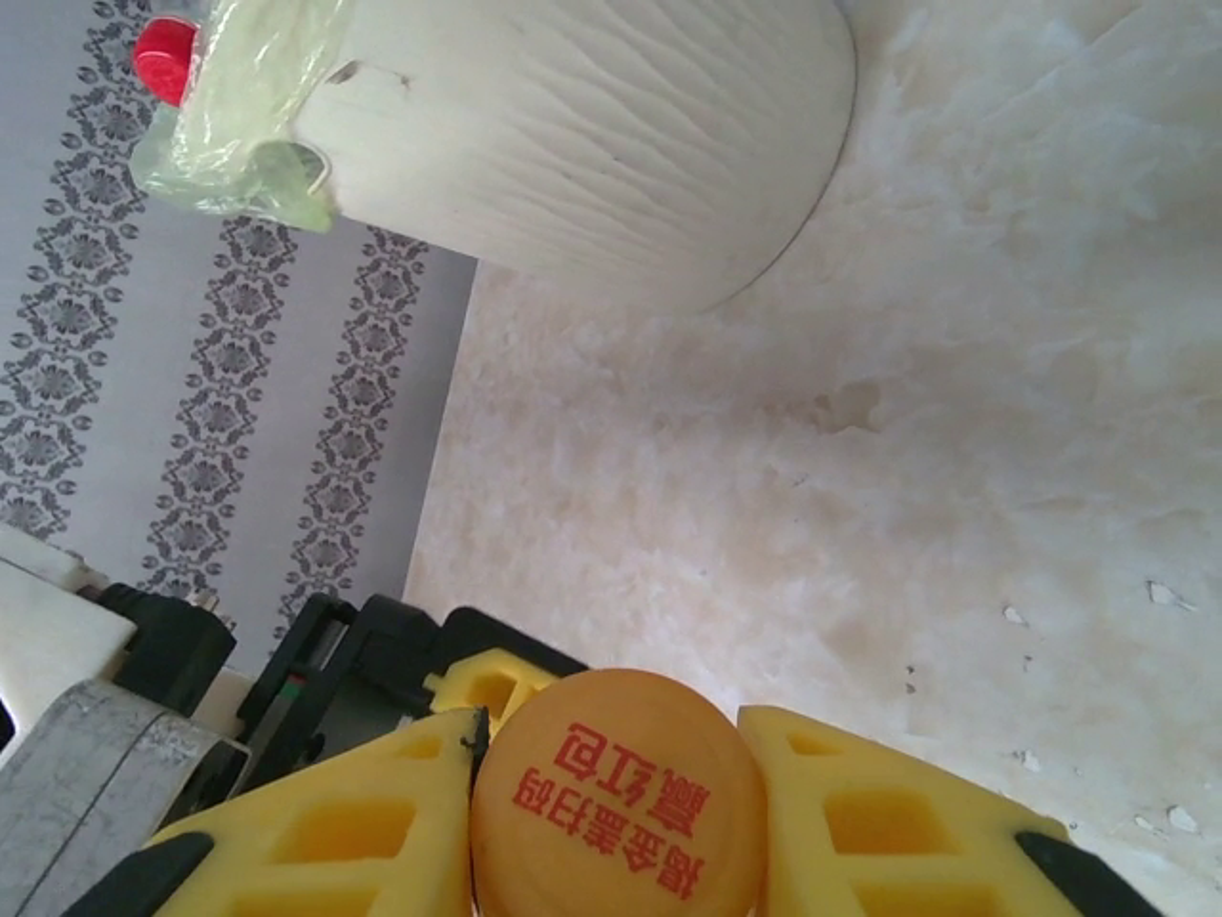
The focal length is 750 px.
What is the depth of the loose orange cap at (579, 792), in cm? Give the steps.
Real size ≈ 3.1 cm
Endpoints: (474, 792), (762, 792)
Size in pixels = 762 - 474 = 288 px
Depth = focal length * real size / size in pixels = 750 * 3.1 / 288 = 8.1 cm
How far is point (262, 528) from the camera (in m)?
0.769
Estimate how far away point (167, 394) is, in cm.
70.8
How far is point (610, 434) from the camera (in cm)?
54.3
